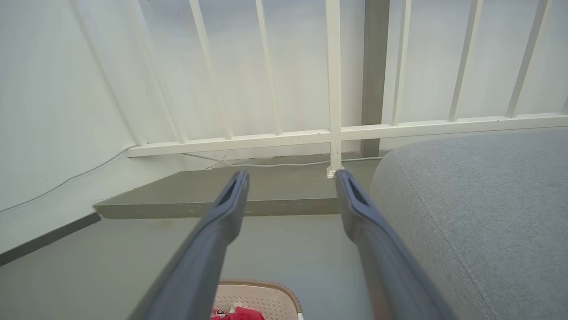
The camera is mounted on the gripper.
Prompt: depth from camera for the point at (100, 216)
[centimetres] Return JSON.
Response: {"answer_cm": 92.2}

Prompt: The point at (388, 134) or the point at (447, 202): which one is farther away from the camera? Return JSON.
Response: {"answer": "point at (388, 134)"}

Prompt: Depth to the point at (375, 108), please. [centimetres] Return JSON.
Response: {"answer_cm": 89.7}

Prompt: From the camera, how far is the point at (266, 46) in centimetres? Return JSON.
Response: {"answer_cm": 66.2}

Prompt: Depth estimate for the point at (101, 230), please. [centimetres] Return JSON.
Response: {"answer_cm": 86.5}

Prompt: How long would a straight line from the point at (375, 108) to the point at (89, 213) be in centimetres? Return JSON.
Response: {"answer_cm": 128.0}

